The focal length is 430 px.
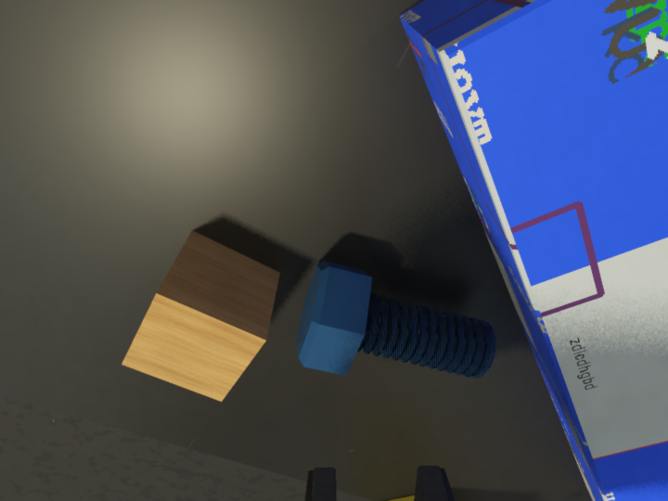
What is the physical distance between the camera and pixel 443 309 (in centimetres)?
15.7

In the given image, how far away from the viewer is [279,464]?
0.215 metres

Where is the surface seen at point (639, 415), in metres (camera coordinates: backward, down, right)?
(-0.103, 0.039, 0.073)

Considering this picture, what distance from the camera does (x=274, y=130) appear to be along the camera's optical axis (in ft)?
0.398

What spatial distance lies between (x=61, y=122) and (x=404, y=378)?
0.149 metres

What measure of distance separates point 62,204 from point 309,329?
88mm

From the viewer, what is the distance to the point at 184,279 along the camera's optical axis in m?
0.122

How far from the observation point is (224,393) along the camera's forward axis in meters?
0.135

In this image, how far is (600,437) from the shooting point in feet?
0.353

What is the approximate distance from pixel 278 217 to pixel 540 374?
0.408ft

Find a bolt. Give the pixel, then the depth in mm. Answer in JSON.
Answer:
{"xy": [386, 328], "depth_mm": 133}

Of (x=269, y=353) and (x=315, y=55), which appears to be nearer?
(x=315, y=55)

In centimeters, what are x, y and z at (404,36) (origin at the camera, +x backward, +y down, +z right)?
(-10.8, -5.3, 1.8)

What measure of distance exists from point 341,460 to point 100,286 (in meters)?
0.139

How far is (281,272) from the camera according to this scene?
14.9 centimetres

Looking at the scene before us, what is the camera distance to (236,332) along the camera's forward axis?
0.121 meters

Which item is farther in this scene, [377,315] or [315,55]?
[377,315]

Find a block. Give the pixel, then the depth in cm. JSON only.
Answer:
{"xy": [205, 318], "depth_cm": 11.8}

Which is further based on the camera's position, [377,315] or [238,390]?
[238,390]
